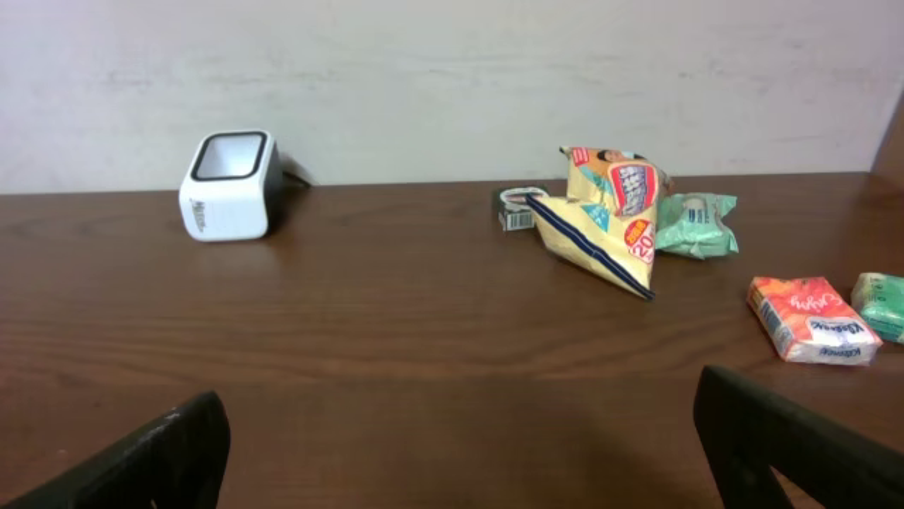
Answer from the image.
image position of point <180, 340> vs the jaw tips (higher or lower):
Higher.
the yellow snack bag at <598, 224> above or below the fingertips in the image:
Above.
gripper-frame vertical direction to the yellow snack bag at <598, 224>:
Down.
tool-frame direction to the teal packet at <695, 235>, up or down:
Down.
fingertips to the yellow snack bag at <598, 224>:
34 centimeters.
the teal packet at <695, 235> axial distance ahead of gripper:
32 centimeters.
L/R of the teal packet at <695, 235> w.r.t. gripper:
Right.
